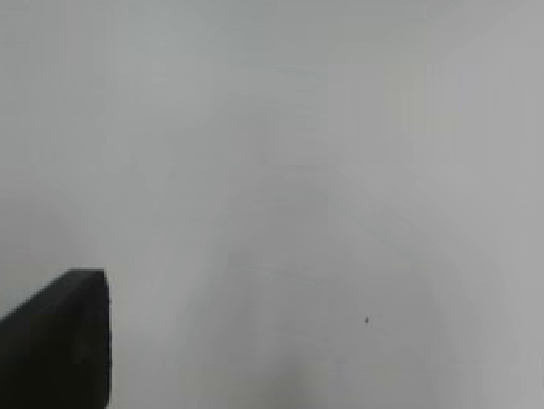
- How far into the scene is the spot at (513, 257), counting from the camera in millimetres?
= 329
- In this picture, how far from the camera is the spot at (513, 265) in millimetres?
= 328
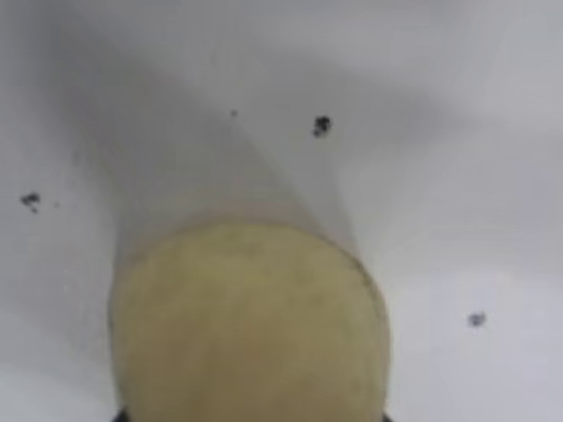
- How far into the scene is the spot at (3, 134), counting from the camera in millimetres?
= 110
- In this picture, how far from the camera is the spot at (117, 30) in millimetres?
= 105
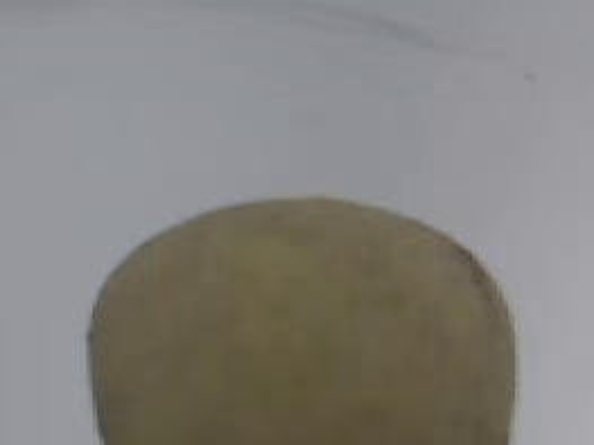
- How far into the scene is the spot at (290, 145), counting from the camera in millimetres?
= 307
- In this picture, how far from the camera is the spot at (297, 73) in millimetres?
= 305
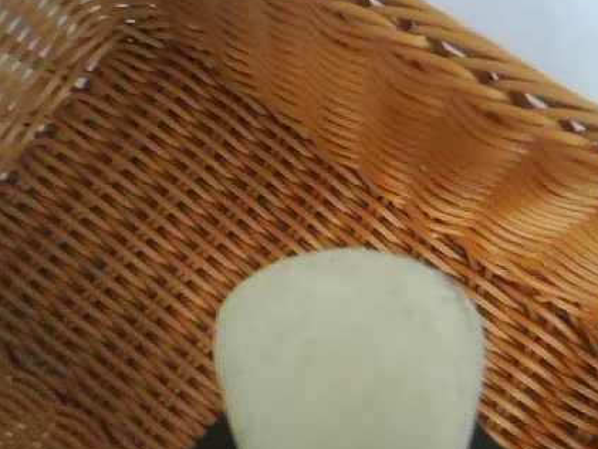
- How far into the scene is the spot at (100, 54), counting from the camera in millimetres?
= 271
- In this picture, how far from the camera is the spot at (580, 33) in millimetres?
= 268
